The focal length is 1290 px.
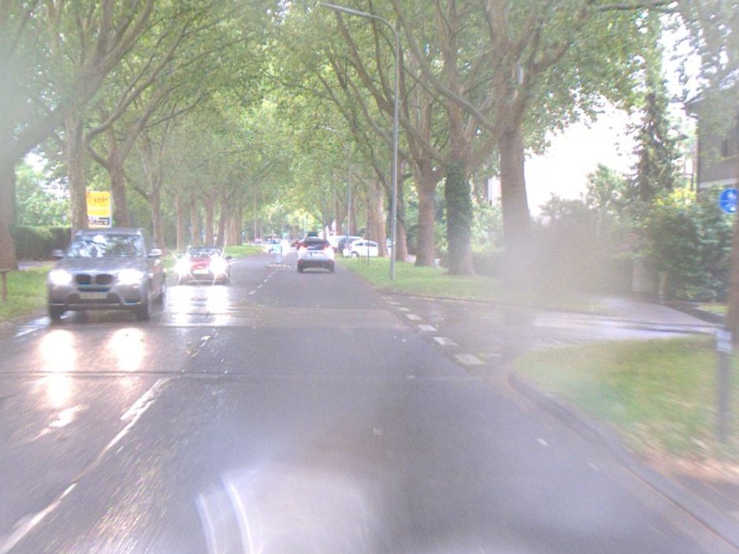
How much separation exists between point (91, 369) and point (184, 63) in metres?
46.2

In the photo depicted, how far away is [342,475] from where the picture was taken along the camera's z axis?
8341 millimetres

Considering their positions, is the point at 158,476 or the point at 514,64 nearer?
the point at 158,476

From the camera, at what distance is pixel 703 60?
113 feet

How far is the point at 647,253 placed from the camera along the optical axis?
40.2m

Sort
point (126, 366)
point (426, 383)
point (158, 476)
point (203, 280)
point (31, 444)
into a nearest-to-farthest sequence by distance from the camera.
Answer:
point (158, 476) < point (31, 444) < point (426, 383) < point (126, 366) < point (203, 280)

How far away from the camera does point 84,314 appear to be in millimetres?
23766

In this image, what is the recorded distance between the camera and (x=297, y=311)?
25981 millimetres

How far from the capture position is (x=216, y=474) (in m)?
8.26

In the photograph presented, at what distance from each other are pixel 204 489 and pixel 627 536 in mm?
2536

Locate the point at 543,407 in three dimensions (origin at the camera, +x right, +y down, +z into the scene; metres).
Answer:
(1.62, 1.16, 12.05)

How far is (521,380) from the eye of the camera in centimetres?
1370

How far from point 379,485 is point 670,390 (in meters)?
4.07

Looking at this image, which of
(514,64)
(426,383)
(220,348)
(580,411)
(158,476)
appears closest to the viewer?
(158,476)

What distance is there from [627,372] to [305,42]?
6063cm

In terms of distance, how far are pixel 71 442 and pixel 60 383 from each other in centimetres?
381

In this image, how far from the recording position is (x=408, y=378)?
46.1 feet

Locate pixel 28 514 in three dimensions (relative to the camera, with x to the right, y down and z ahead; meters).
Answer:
(-1.85, 1.23, 6.98)

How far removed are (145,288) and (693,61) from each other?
18670mm

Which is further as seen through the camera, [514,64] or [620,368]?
[514,64]

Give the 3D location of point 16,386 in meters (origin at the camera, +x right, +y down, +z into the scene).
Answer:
(-3.57, 1.05, 12.98)

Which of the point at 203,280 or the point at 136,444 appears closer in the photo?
the point at 136,444

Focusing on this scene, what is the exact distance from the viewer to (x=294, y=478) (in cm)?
824
